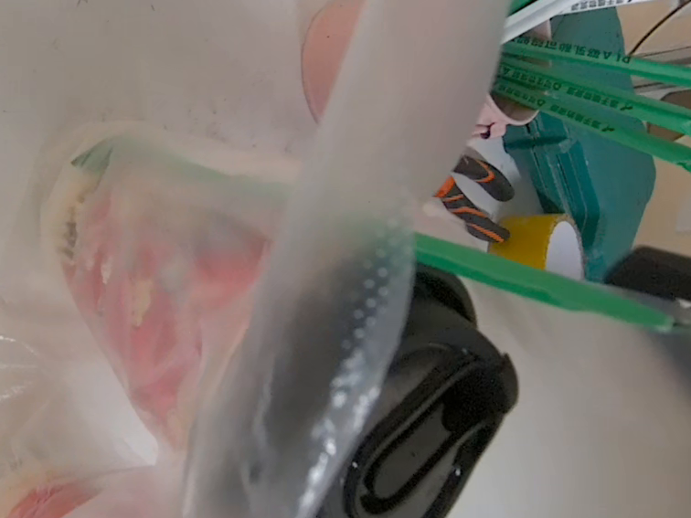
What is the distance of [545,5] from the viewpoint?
1.144ft

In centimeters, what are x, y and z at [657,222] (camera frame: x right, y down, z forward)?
(35.4, -4.3, 82.2)

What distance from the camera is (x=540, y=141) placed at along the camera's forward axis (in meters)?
0.596

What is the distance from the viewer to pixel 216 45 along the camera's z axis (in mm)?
332

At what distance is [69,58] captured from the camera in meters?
0.262

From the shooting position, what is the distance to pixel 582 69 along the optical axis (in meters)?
0.382

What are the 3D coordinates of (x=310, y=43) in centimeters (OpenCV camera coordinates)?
(-2.5, -12.9, 39.1)

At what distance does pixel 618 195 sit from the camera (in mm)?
671

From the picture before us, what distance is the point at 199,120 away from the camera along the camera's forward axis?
324mm

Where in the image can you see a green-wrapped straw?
(543,286)

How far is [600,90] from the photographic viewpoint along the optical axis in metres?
0.370
